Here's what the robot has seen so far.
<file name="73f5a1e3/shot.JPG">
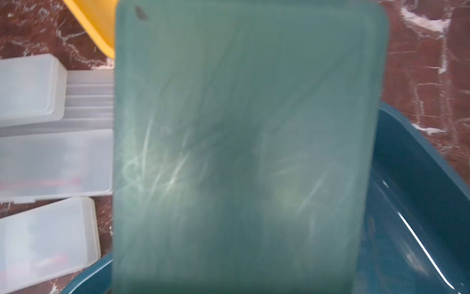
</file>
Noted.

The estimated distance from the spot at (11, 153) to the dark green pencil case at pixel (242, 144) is 32 cm.
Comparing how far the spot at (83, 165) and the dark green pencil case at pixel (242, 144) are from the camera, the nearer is the dark green pencil case at pixel (242, 144).
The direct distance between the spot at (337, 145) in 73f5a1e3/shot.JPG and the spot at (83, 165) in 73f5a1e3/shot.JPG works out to 28 cm.
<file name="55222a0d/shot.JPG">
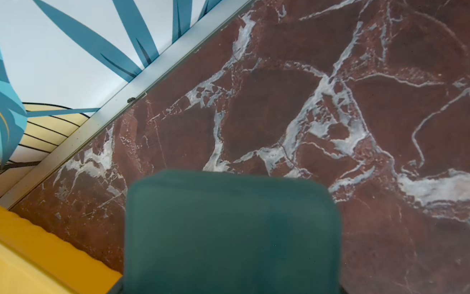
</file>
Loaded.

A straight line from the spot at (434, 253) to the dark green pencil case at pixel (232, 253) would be 16 cm long.
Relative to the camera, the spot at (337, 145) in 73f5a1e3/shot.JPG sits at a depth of 6 cm.
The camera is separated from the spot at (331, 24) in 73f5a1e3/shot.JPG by 6 cm.
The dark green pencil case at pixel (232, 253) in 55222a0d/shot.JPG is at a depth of 7 cm.
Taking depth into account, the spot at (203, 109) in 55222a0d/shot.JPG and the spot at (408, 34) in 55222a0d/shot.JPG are 16 cm apart.
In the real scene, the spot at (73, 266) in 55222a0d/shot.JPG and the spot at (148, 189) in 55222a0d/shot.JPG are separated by 17 cm, point to point.
